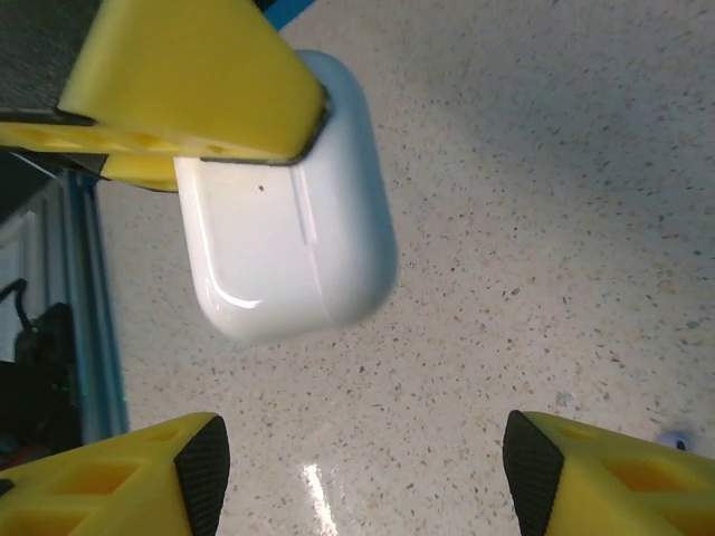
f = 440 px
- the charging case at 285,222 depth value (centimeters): 8.3
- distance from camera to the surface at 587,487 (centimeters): 6.1
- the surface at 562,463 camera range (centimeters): 6.7
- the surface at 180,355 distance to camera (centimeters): 35.0
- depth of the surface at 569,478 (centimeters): 6.5
